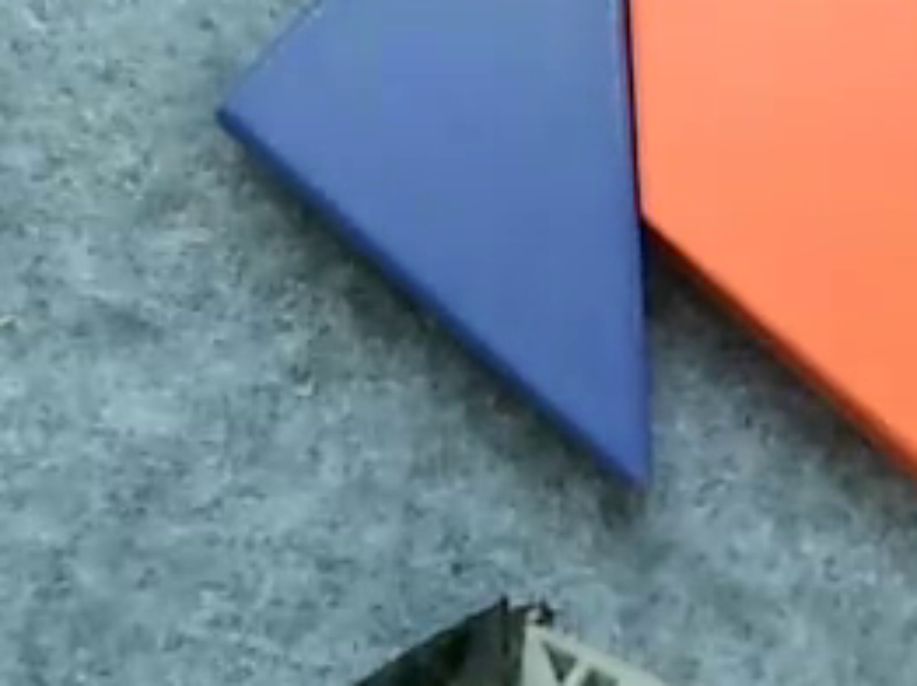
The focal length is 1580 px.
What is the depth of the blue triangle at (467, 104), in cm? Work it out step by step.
Physical size ≈ 3.3 cm
Opposite edges: (222, 118), (627, 95)
Apparent size = √((627 − 222)² + (118 − 95)²) = 406 px
Distance = focal length × physical size / apparent size = 1580 × 3.3 / 406 = 12.8 cm
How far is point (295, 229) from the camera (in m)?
0.14
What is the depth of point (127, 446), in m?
0.14
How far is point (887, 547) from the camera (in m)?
0.13
